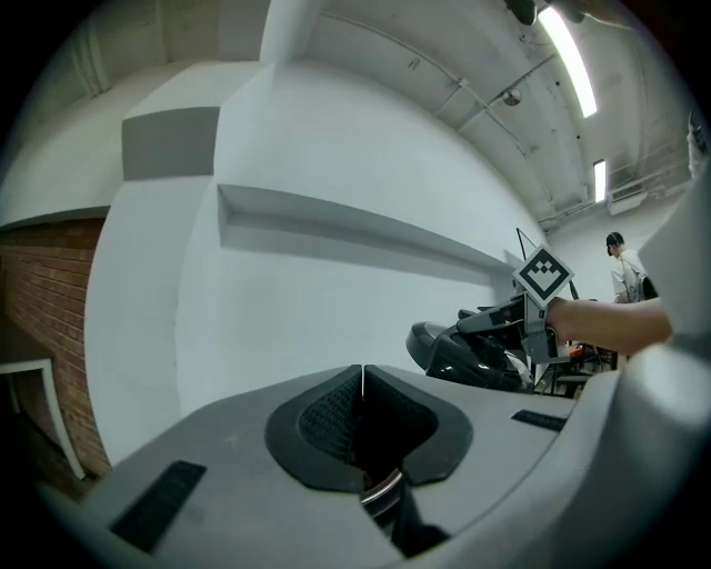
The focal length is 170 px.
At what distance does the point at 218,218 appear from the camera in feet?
1.409

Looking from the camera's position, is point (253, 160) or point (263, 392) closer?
point (263, 392)

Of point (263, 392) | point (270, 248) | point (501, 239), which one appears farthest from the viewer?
point (501, 239)

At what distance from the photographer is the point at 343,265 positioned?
25.83 inches

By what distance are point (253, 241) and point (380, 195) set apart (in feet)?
1.612

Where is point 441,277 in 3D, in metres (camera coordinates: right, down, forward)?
(0.463, -0.035, 0.873)

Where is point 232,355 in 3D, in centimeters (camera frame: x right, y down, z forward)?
(-40.6, 23.3, 44.6)

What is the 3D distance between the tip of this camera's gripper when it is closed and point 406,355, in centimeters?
67.3

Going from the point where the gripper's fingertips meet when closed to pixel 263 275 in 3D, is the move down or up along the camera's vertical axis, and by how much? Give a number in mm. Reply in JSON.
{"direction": "up", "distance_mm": 83}

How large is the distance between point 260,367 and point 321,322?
10.17 inches

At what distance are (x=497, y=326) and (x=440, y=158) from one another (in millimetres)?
1143

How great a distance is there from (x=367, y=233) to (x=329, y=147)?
38.1 centimetres

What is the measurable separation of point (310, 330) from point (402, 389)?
0.534 metres

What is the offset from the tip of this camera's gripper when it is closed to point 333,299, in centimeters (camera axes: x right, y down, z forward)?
(-9.7, 0.6, 50.6)

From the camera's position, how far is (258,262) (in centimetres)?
52.9

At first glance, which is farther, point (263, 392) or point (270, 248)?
point (270, 248)

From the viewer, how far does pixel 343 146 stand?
557mm

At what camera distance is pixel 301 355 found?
535 mm

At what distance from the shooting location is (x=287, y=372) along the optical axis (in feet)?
1.650

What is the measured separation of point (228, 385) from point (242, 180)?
0.643m

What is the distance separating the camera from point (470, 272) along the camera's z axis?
3.301ft

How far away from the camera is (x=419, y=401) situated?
64 mm

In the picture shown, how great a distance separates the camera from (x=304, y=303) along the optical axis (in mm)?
572

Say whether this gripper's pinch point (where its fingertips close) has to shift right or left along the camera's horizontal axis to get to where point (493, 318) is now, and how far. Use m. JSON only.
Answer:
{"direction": "right", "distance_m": 0.195}

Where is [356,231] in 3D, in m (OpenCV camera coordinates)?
(-0.008, -0.221, 0.694)

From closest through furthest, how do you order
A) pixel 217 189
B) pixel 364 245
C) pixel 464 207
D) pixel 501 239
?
pixel 217 189 < pixel 364 245 < pixel 464 207 < pixel 501 239
